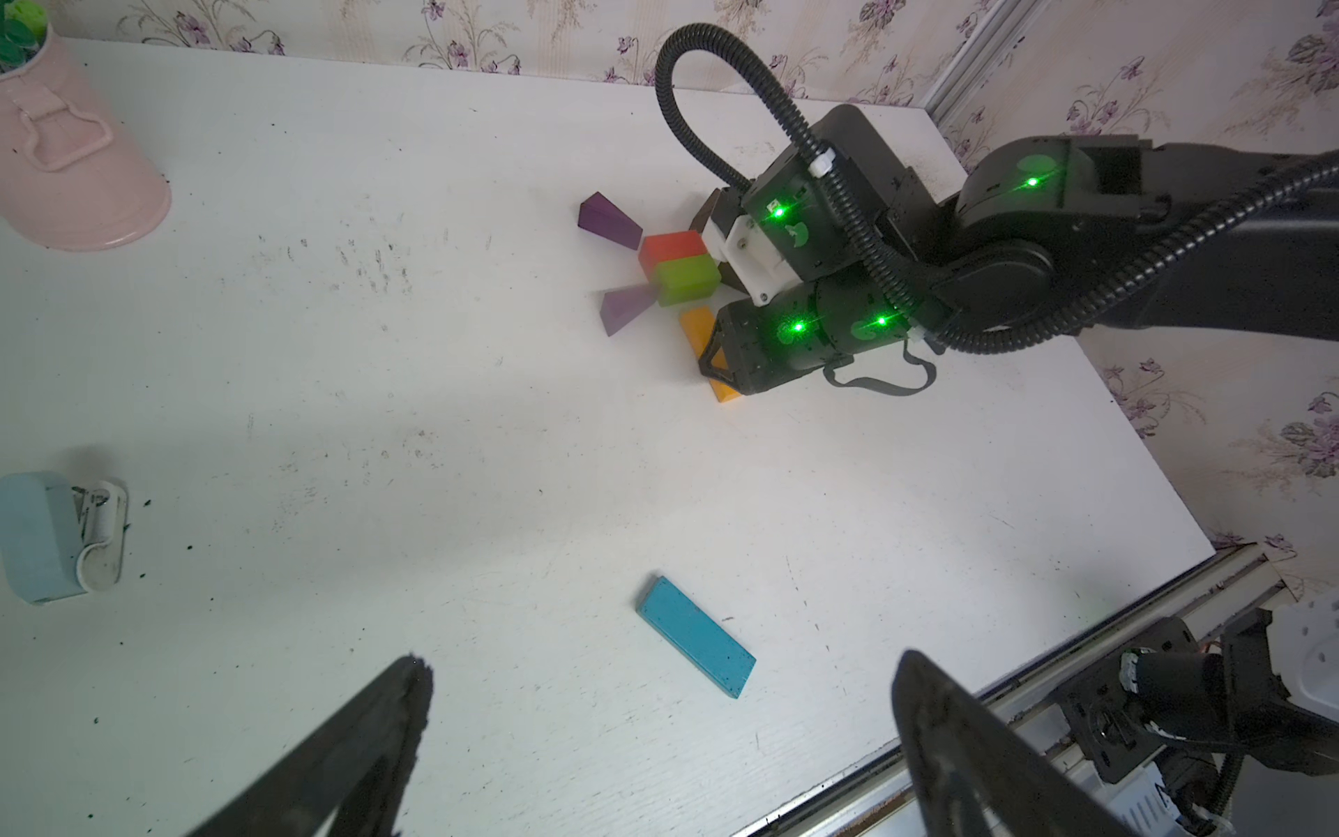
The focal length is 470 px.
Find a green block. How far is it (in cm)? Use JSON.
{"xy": [685, 277], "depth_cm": 45.0}
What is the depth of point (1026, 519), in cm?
48.8
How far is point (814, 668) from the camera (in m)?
0.367
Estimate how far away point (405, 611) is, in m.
0.308
